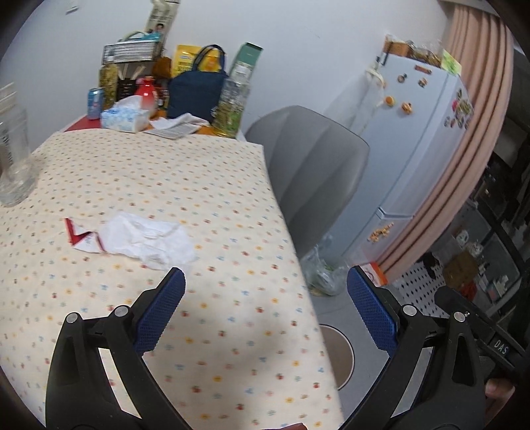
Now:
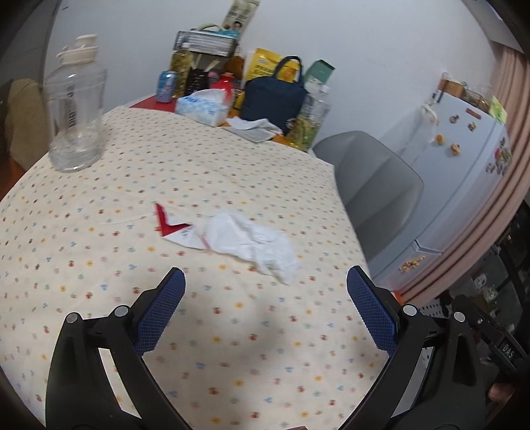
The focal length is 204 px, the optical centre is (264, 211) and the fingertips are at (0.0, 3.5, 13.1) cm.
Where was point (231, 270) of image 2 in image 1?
[124, 269]
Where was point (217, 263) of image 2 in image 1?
[112, 264]
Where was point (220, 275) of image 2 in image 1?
[115, 275]
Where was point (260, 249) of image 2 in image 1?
[151, 245]
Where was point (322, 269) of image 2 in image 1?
[226, 257]
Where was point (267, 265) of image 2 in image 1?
[153, 260]
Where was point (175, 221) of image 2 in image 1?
[82, 230]
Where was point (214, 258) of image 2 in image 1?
[111, 259]
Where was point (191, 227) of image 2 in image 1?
[92, 233]
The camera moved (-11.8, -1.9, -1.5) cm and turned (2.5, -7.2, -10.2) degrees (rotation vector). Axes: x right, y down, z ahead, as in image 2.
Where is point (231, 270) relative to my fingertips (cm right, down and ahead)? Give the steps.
In image 1: (124, 269)
Lens distortion: too large to triangulate
Depth by eye ~ 23.5 cm
Right of the camera ~ -4.1 cm
Down from the camera ~ 7.1 cm
Offset = (right, down, depth) - fingertips = (-4.1, 7.1, 23.5) - (0.0, 3.5, 13.1) = (-4.1, 3.6, 10.4) cm
Would closing now pinch that exact spot? no
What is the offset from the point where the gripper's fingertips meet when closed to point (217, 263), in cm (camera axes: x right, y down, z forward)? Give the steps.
In image 1: (112, 264)
Lens distortion: too large to triangulate
Depth by eye ~ 23.4 cm
Right of the camera ~ -5.7 cm
Down from the camera ~ 6.2 cm
Offset = (right, down, depth) - fingertips = (-5.7, 6.2, 23.4) - (0.0, 3.5, 13.1) = (-5.7, 2.7, 10.3) cm
Would closing now pinch that exact spot? no
